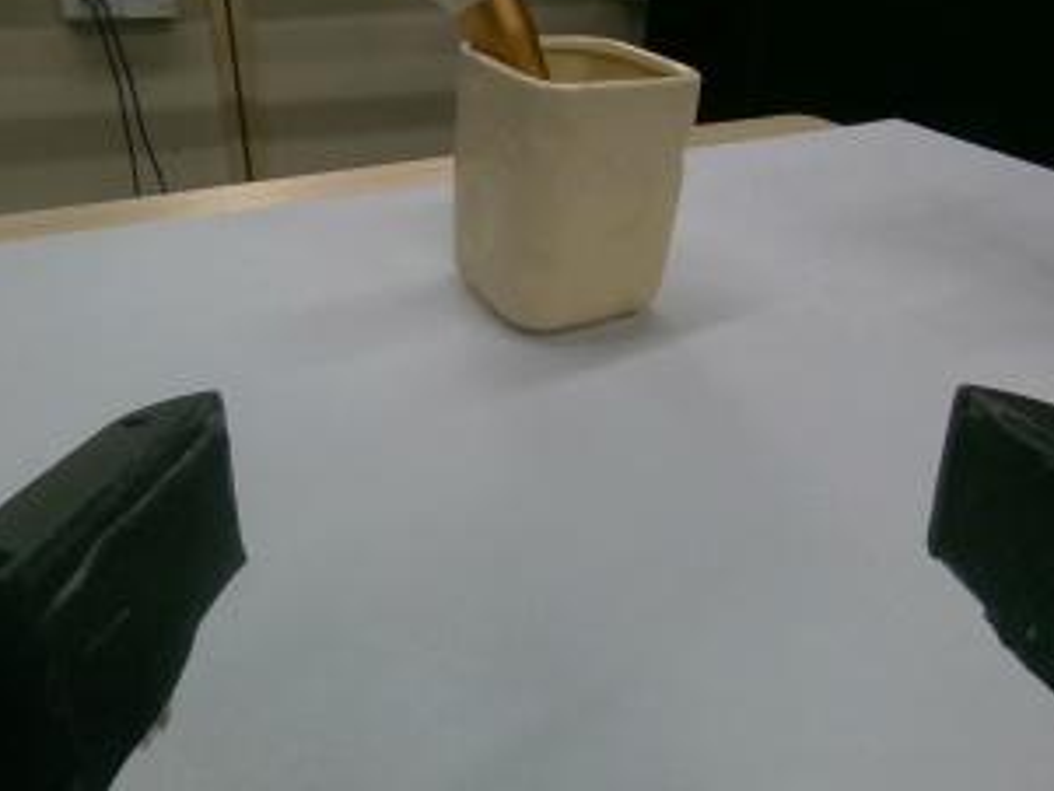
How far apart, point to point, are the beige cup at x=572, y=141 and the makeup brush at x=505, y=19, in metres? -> 0.063 m
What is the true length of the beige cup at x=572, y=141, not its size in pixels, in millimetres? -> 135 mm
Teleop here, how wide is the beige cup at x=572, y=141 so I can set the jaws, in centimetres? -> 9.4 cm
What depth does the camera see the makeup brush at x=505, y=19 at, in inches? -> 11.8 in
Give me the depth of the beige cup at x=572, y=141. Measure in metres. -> 0.282 m
